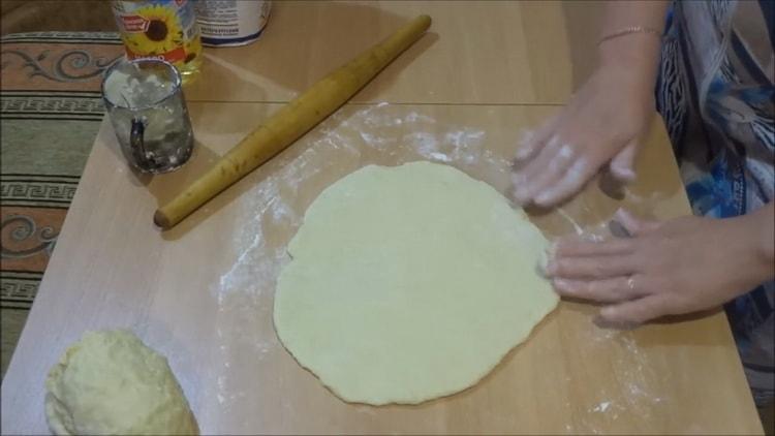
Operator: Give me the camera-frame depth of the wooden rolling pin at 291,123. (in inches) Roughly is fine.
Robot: 49
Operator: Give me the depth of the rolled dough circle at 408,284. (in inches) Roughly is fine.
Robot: 45
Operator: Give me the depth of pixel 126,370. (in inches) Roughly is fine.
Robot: 40
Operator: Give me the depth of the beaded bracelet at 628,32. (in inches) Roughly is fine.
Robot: 50
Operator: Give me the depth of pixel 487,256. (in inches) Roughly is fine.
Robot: 46
